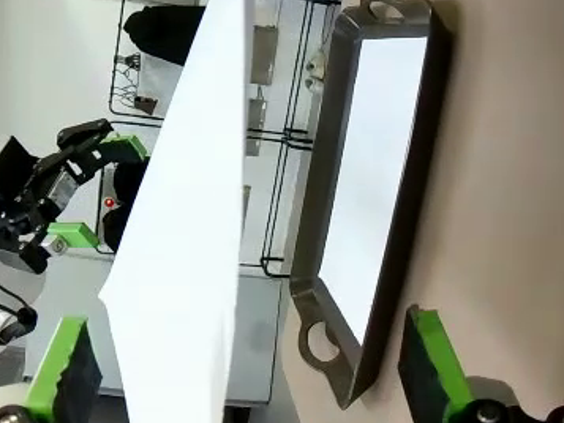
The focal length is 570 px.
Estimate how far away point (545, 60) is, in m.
0.322
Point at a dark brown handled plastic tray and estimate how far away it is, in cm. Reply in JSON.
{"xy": [360, 19], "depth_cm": 65.8}
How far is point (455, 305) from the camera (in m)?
0.395
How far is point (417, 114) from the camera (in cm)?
44.7
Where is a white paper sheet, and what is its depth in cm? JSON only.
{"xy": [389, 71], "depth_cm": 57.4}
